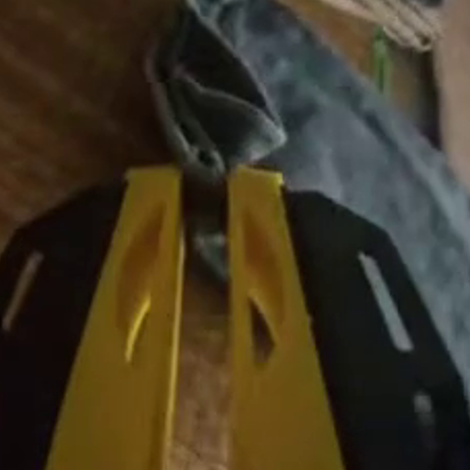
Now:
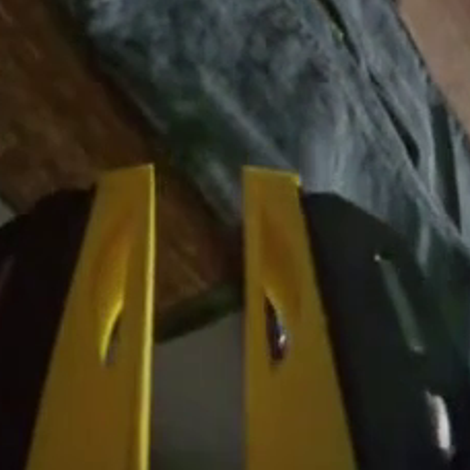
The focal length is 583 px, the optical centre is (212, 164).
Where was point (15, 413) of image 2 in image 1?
on the gripper
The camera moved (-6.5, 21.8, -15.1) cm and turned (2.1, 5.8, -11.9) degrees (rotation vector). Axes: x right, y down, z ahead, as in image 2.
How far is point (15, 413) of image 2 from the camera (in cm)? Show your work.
In image 1: it moves with the camera, so can't triangulate
Depth ≈ 7.1 cm
